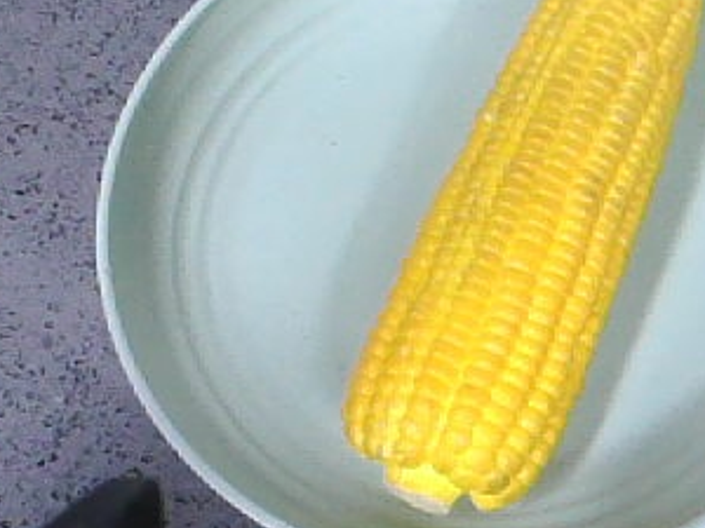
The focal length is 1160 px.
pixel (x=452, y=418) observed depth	249 mm
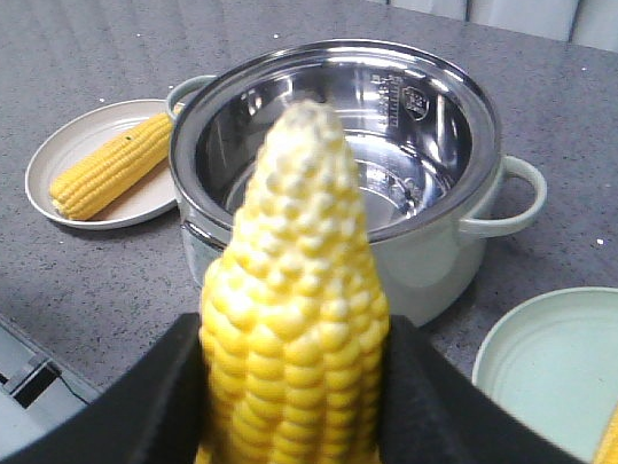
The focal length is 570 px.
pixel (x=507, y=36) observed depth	717 mm
